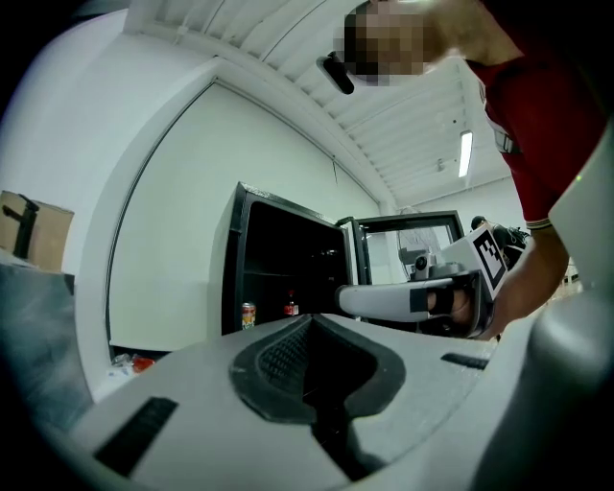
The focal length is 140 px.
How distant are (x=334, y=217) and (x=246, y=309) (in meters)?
1.427

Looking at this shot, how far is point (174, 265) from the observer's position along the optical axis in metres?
0.558

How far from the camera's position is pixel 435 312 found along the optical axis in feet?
0.336

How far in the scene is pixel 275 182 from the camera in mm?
1128

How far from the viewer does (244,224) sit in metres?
0.265

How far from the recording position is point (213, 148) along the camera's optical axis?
0.788 meters

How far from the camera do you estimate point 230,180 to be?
0.856 m

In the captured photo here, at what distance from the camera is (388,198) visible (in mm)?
3200

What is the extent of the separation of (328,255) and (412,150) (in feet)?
9.596

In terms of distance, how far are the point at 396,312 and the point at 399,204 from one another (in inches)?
178.00

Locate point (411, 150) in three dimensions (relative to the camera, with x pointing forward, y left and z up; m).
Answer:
(2.002, -1.852, 1.712)

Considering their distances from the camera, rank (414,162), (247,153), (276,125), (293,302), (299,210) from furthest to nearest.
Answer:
1. (414,162)
2. (276,125)
3. (247,153)
4. (293,302)
5. (299,210)

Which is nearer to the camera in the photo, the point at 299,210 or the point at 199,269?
the point at 299,210

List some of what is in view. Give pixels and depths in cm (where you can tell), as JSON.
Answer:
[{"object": "white wall", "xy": [164, 241]}, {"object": "fridge", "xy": [289, 279], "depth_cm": 56.4}]

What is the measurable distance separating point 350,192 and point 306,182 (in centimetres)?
103.2

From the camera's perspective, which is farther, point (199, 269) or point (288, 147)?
point (288, 147)

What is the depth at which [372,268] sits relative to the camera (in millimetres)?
442

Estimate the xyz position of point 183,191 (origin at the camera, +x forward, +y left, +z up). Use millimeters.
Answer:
(637, 695, 302)
